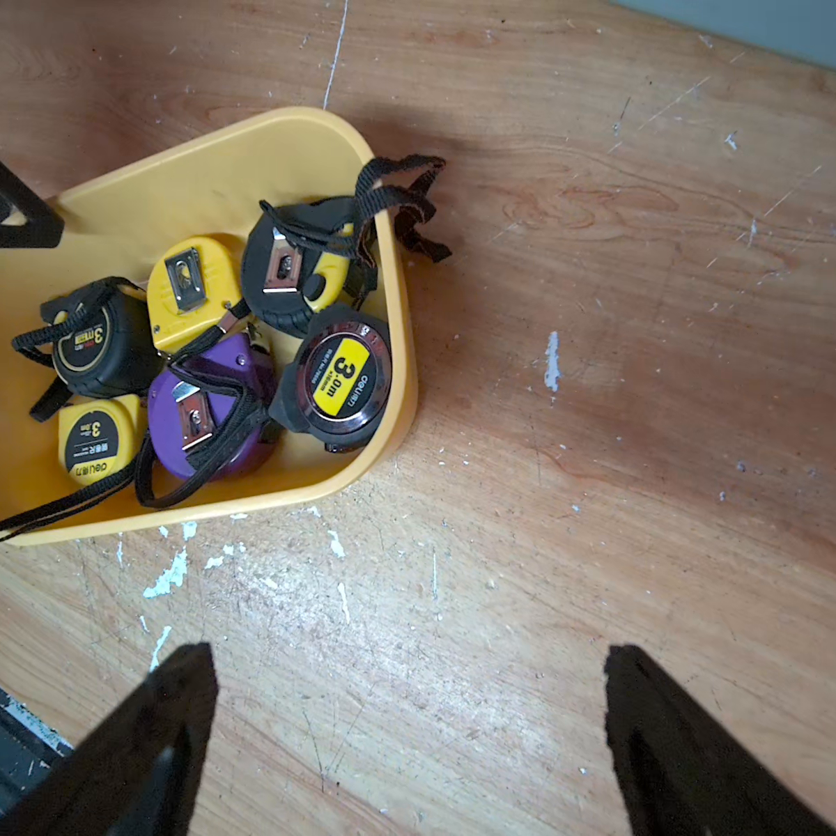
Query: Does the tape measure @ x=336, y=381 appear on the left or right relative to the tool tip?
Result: Left
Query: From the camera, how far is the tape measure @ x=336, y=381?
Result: 20.8 cm
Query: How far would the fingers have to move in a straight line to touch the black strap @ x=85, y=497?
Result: 22.8 cm
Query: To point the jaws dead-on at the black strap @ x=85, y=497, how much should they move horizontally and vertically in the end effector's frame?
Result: Left: 17.4 cm, then down: 6.0 cm
